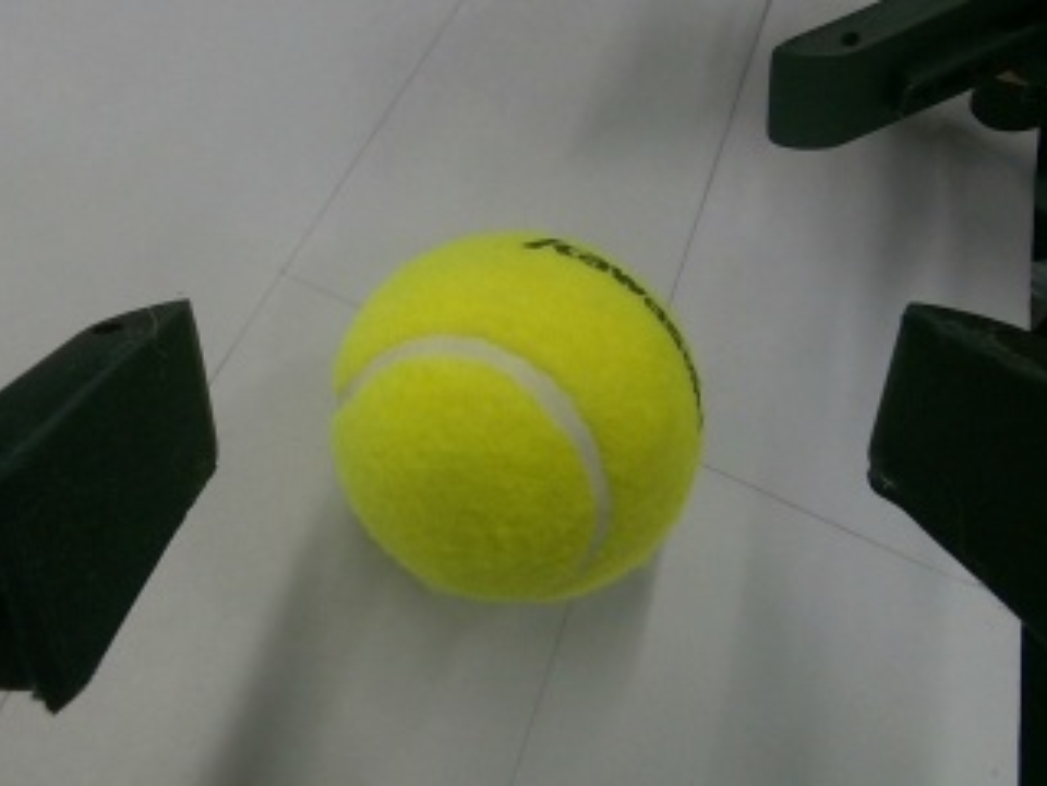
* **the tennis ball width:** 2.4 in
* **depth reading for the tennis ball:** 4.0 in
